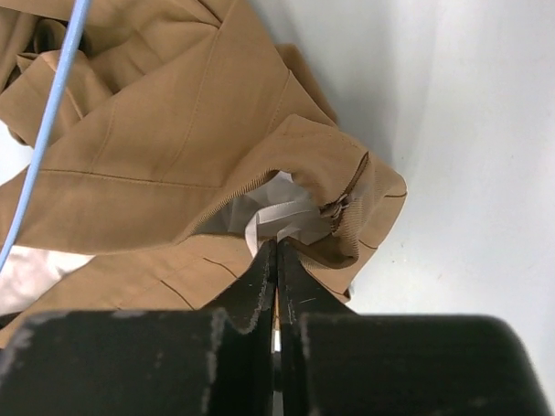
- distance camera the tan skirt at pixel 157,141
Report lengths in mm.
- 198mm
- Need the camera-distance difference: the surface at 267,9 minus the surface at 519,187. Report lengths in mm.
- 34mm
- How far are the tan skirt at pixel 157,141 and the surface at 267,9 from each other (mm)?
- 124mm
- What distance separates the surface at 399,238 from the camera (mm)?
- 246mm
